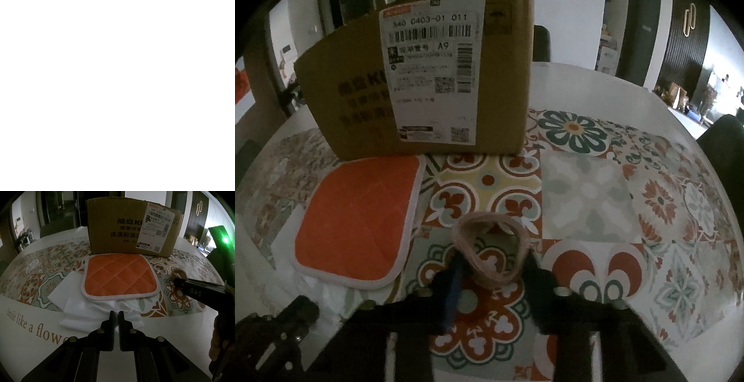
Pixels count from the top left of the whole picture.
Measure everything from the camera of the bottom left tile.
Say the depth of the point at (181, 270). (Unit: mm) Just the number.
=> 171
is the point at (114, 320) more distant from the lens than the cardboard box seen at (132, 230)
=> no
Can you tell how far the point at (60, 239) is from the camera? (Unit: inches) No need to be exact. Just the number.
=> 14
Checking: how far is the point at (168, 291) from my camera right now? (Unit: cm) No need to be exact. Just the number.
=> 16
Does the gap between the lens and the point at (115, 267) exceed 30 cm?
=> no
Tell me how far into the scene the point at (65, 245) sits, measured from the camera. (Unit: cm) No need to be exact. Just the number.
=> 29
